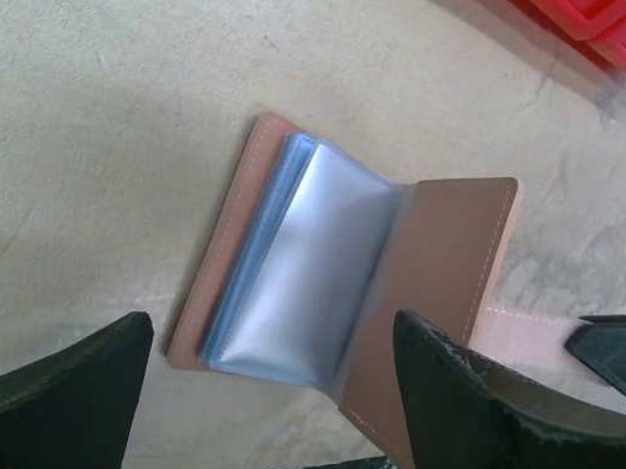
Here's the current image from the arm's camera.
- In terms of distance from the camera, by what margin does pixel (387, 132) exceed pixel (44, 186), in cm? Tell me briefly.
- Along the optical axis, pixel (387, 132) is offset behind pixel (44, 186) by 7.8 cm.
- What is the direct line distance between pixel (68, 14) and pixel (387, 132), in cm? Tell me briefly.
- distance from pixel (68, 14) to pixel (387, 132) is roughly 13.8 cm
- If you measured from the camera, would pixel (79, 401) or pixel (68, 14) be closer? Tell me briefly.
- Comparing how far pixel (79, 401) and pixel (68, 14) are from the camera, the nearer is pixel (79, 401).
- Pixel (609, 280) is how far from the camera, in cm? Tell me briefly.
- The camera is separated from pixel (609, 280) by 40.0 cm.
- Give an estimate of the distance between pixel (44, 186) and pixel (609, 280). I need it in cm. Tell me briefly.
- Taking depth into account, pixel (44, 186) and pixel (609, 280) are 41.8 cm apart.
